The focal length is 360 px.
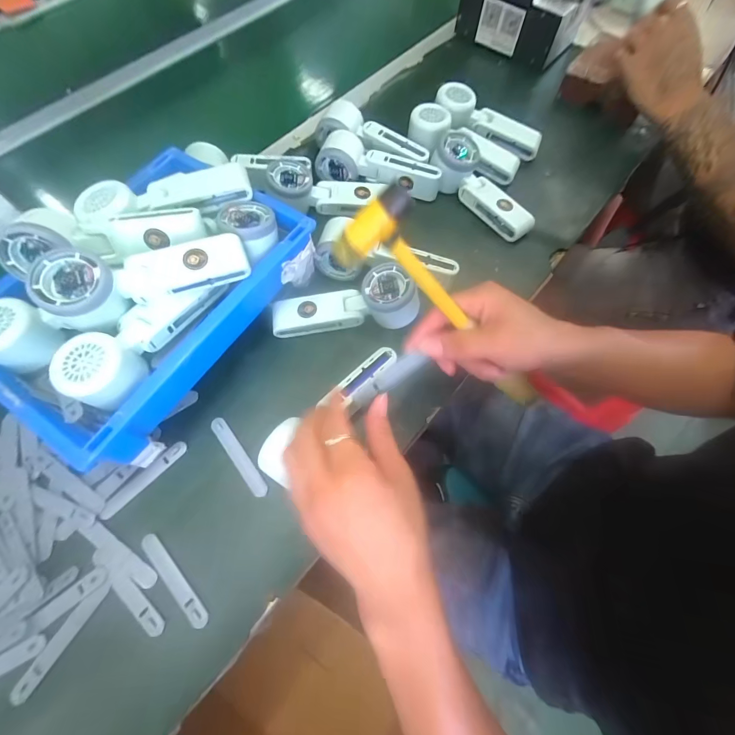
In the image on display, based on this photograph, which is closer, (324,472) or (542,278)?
(324,472)

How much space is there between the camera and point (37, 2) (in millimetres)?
691

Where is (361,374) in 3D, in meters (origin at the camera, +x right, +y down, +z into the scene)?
(-0.006, 0.006, 0.360)

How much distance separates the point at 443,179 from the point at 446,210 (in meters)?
0.039

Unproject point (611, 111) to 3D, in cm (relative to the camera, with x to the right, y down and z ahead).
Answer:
(39.0, -40.9, 58.1)

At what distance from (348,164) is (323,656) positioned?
809 millimetres

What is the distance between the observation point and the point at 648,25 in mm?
496

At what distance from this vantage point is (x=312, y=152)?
0.524 metres

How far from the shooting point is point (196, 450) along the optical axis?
14.60 inches

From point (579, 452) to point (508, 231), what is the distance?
32.0 cm

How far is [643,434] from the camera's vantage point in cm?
54.9

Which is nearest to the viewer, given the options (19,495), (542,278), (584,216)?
(19,495)

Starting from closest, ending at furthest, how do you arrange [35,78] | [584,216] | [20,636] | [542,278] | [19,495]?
[20,636]
[19,495]
[542,278]
[584,216]
[35,78]

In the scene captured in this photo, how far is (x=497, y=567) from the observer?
45.4 cm

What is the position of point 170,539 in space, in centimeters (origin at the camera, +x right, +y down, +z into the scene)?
(-18.5, 16.1, 34.1)

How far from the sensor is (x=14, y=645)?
0.297 m

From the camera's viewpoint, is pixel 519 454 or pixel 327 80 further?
pixel 327 80

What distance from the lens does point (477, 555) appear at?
1.531 ft

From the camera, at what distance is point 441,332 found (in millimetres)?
312

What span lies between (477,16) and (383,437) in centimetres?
75.5

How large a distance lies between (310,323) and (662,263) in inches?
25.18

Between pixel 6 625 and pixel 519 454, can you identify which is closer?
pixel 6 625

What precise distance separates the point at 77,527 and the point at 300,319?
28.7 centimetres
